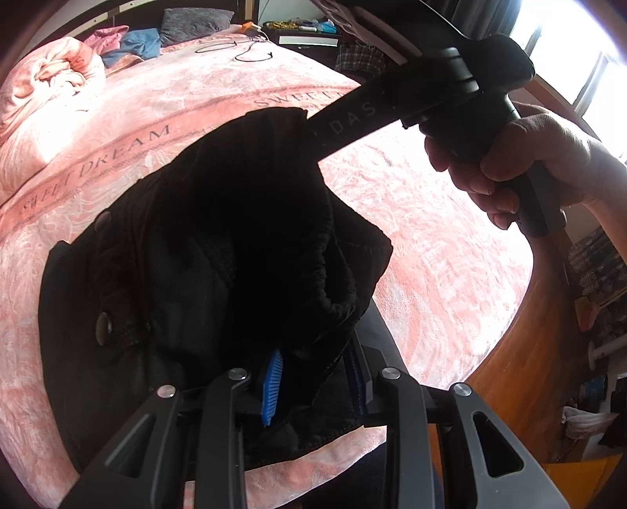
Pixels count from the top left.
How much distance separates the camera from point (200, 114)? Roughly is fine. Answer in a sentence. It's roughly 360 mm from the lens.
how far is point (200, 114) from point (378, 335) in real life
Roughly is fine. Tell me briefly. Roughly 476 mm in a straight line.
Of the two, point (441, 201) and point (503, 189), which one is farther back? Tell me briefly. point (441, 201)
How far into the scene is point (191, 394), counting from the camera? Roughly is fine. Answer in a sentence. Point (191, 394) sits about 66 mm away.
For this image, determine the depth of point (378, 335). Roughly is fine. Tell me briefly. Close to 167 mm.
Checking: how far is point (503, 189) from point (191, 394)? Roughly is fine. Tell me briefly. Around 183 mm, point to point.
